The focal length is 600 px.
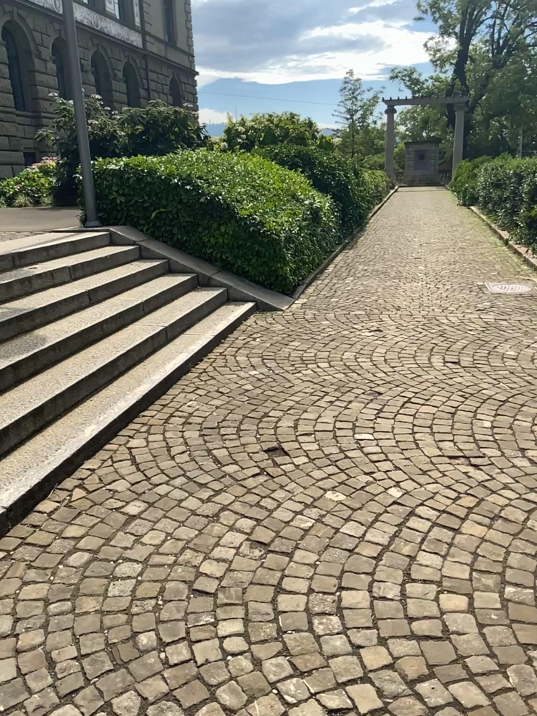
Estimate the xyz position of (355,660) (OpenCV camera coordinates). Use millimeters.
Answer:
(269, 948, 1822)

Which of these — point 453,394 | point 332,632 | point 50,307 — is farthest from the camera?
point 50,307

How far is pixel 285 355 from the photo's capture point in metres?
4.90

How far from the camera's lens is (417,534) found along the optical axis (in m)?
2.44

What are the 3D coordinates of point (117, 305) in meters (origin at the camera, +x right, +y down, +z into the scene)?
(-1.26, -0.38, 4.99)

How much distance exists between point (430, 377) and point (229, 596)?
2.61 m

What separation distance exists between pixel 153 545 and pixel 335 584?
761 mm

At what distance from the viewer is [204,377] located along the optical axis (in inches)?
170

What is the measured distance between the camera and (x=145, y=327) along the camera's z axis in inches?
190

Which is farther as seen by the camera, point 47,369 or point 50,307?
point 50,307

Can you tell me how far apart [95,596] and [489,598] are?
1.39m

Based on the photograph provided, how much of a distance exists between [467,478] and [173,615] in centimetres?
154

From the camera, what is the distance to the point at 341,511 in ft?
8.61

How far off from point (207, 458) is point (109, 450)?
0.53 m

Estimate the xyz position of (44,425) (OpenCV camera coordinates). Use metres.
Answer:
(-1.20, 0.41, 3.22)

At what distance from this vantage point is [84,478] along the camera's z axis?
2930 mm

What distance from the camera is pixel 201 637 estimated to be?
1936mm

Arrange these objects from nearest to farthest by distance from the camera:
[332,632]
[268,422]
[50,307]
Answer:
[332,632], [268,422], [50,307]

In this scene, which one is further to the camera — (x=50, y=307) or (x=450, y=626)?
(x=50, y=307)

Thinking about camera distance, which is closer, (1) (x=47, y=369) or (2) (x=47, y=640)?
(2) (x=47, y=640)

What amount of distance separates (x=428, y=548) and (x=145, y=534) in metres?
1.16

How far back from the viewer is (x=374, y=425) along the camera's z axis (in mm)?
3479

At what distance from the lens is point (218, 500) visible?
9.02ft
